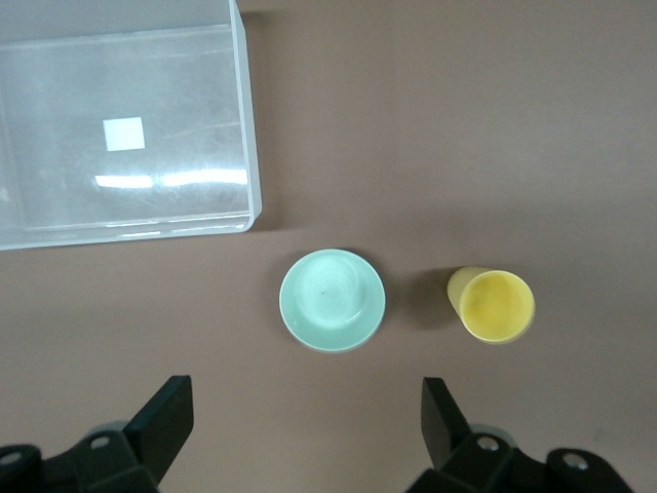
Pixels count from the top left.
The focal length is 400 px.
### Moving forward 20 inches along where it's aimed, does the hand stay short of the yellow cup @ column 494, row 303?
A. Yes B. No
B.

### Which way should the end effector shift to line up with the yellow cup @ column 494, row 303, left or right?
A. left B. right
B.

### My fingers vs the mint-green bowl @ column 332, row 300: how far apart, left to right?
1.0 centimetres right

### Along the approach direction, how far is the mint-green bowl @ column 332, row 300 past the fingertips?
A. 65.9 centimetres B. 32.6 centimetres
B.

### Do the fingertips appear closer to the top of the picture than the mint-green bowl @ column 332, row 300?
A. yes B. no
B.

